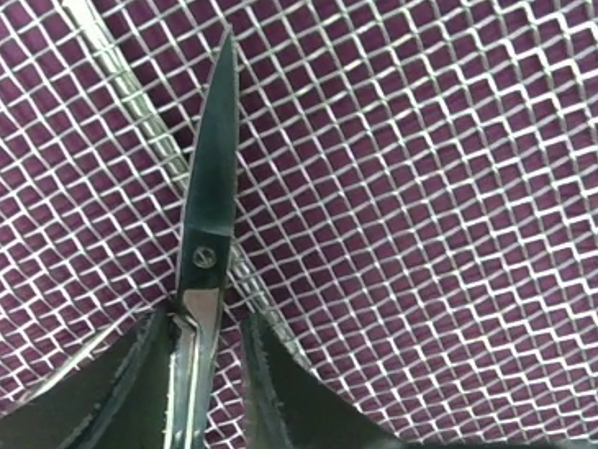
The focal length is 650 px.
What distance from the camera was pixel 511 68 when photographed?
0.13 m

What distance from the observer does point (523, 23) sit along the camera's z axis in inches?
4.96

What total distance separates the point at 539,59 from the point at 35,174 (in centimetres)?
10.3

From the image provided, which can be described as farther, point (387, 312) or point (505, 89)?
point (387, 312)

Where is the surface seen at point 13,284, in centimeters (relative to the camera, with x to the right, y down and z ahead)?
(-6.5, 1.4, 14.1)

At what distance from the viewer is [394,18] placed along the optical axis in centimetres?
12.3

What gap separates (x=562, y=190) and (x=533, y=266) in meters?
0.02

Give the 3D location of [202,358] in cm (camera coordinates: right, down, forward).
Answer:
(-2.2, 3.1, 14.7)

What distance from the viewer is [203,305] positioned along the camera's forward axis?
141 millimetres

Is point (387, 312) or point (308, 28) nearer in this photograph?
point (308, 28)

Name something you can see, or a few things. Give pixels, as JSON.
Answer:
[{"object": "mesh", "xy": [497, 94]}]

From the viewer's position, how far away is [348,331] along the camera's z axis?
0.513 ft

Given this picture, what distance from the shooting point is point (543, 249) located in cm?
15.1

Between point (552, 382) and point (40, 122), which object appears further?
point (552, 382)

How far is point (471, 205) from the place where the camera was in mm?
143

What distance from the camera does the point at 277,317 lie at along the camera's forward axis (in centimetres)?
15.2

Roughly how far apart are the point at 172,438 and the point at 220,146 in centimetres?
7.6

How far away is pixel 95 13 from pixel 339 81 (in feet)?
0.16
